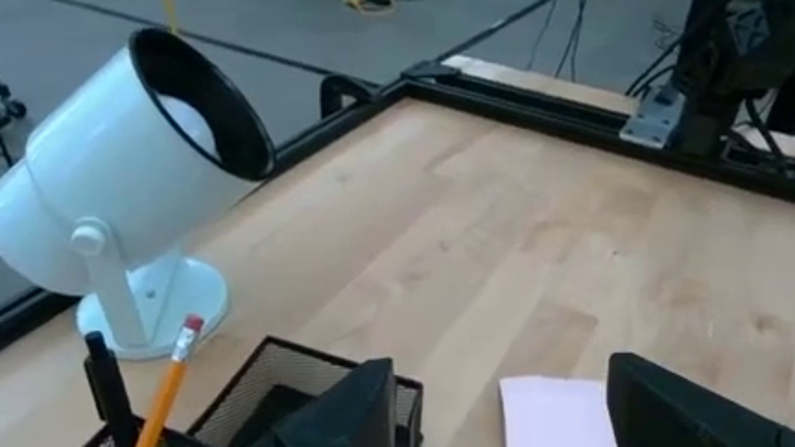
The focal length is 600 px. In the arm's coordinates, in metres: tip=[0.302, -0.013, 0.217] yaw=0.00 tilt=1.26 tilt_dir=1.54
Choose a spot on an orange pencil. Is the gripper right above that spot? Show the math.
Orange pencil: at (168, 390)
Going straight down, the gripper lands: below the picture
Gap right in the picture ≈ -0.109 m
Gap up in the picture ≈ 0.085 m
Picture right, in the arm's axes = (cos(yaw), sin(yaw)) = (cos(0.00), sin(0.00)) = (1.000, 0.000)
Picture up, in the arm's axes = (-sin(yaw), cos(yaw)) = (0.000, 1.000)
Move = gap right × picture right + gap up × picture up = -0.109 × (1.000, 0.000) + 0.085 × (0.000, 1.000) = (-0.109, 0.085) m
Target = tip + move = (0.302, -0.013) + (-0.109, 0.085) = (0.193, 0.072) m
Length of the move = √((-0.109)² + 0.085²) = 0.138 m
Lined up (within 0.02 m)? 0.138 ≥ 0.02, so no
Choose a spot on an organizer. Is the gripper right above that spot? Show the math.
Organizer: at (286, 374)
Going straight down, the gripper lands: below the picture
Gap right in the picture ≈ -0.088 m
Gap up in the picture ≈ 0.181 m
Picture right, in the arm's axes = (cos(yaw), sin(yaw)) = (cos(0.00), sin(0.00)) = (1.000, 0.000)
Picture up, in the arm's axes = (-sin(yaw), cos(yaw)) = (0.000, 1.000)
Move = gap right × picture right + gap up × picture up = -0.088 × (1.000, 0.000) + 0.181 × (0.000, 1.000) = (-0.088, 0.181) m
Target = tip + move = (0.302, -0.013) + (-0.088, 0.181) = (0.214, 0.168) m
Length of the move = √((-0.088)² + 0.181²) = 0.201 m
Lined up (within 0.02 m)? 0.201 ≥ 0.02, so no
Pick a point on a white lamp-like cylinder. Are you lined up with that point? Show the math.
White lamp-like cylinder: at (148, 156)
Going straight down, the gripper lands: below the picture
Gap right in the picture ≈ -0.160 m
Gap up in the picture ≈ 0.214 m
Picture right, in the arm's axes = (cos(yaw), sin(yaw)) = (cos(0.00), sin(0.00)) = (1.000, 0.000)
Picture up, in the arm's axes = (-sin(yaw), cos(yaw)) = (0.000, 1.000)
Move = gap right × picture right + gap up × picture up = -0.160 × (1.000, 0.000) + 0.214 × (0.000, 1.000) = (-0.160, 0.214) m
Target = tip + move = (0.302, -0.013) + (-0.160, 0.214) = (0.142, 0.201) m
Length of the move = √((-0.160)² + 0.214²) = 0.267 m
Lined up (within 0.02 m)? 0.267 ≥ 0.02, so no
